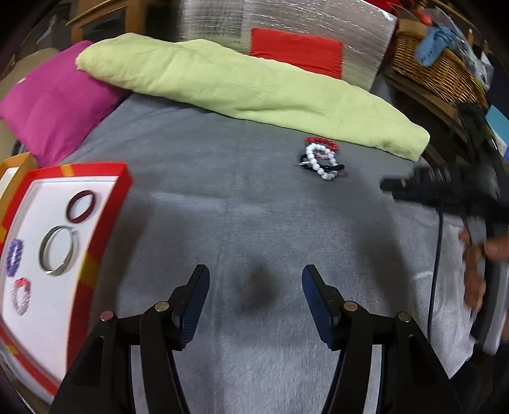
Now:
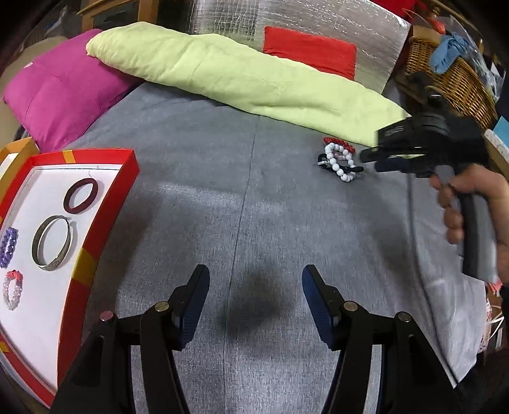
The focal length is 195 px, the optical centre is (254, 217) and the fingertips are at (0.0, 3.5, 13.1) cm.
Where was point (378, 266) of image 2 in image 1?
[360, 260]
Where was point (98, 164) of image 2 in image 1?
[94, 176]
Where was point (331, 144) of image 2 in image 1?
[312, 145]
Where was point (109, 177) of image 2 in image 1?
[106, 188]
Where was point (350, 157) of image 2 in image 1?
[332, 156]
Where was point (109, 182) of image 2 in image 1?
[106, 193]
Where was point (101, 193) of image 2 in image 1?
[99, 203]
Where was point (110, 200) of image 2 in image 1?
[107, 209]
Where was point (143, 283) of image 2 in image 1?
[141, 283]
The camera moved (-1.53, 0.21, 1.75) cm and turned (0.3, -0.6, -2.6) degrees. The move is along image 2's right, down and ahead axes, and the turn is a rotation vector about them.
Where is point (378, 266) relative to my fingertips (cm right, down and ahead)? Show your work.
In image 1: (360, 260)
Lens distortion: too large to triangulate
Depth by eye ≈ 17.2 cm
Right of the camera ≈ 13.2 cm
Down from the camera ≈ 5.1 cm
Offset = (right, down, depth) - fingertips = (13.2, 5.1, 17.2) - (0.0, 3.5, 13.1) = (13.2, 1.6, 4.1) cm
Is that point where the fingertips would close? no
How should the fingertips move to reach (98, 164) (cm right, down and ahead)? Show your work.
In image 1: (94, 176)
Lens distortion: too large to triangulate
Depth by eye ≈ 17.4 cm
Right of the camera ≈ -18.9 cm
Down from the camera ≈ -6.5 cm
Offset = (right, down, depth) - fingertips = (-18.9, -6.5, 17.4) - (0.0, 3.5, 13.1) = (-18.9, -10.0, 4.3) cm
Is that point where the fingertips would close? no
